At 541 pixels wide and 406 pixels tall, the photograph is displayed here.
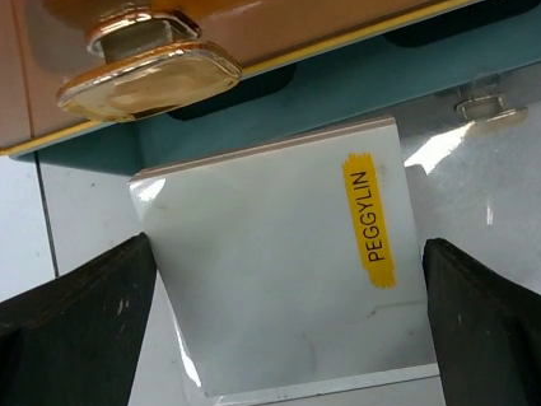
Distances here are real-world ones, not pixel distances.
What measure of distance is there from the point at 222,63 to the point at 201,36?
1.6 centimetres

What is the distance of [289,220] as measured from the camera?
14.0 cm

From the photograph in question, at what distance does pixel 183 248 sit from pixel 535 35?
158 millimetres

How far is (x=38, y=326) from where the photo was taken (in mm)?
89

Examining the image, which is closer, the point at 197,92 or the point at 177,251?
the point at 197,92

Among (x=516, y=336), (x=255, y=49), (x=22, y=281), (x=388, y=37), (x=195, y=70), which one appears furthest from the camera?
(x=22, y=281)

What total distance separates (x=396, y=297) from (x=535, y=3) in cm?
13.5

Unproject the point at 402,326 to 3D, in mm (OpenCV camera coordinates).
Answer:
(39, 37, 146)

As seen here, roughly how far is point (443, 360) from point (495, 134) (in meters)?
0.184

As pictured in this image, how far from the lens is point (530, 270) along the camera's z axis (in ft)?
0.849

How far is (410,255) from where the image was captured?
0.451 feet

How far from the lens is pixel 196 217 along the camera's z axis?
14.4cm

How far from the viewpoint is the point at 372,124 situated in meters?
0.131

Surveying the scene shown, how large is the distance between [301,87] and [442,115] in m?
0.098

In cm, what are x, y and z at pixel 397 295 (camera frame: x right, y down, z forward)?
(3.7, 2.7, 14.2)

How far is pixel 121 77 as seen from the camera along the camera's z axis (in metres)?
0.104

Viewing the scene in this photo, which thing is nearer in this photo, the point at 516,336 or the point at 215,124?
the point at 516,336

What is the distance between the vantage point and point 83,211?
0.197 metres

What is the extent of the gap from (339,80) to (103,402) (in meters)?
0.154

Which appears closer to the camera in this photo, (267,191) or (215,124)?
(267,191)

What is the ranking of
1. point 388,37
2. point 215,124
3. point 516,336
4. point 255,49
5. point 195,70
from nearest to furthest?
point 516,336
point 195,70
point 255,49
point 388,37
point 215,124

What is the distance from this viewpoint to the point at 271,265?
0.146 metres

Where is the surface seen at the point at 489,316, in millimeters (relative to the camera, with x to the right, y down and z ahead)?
(41, 21, 91)
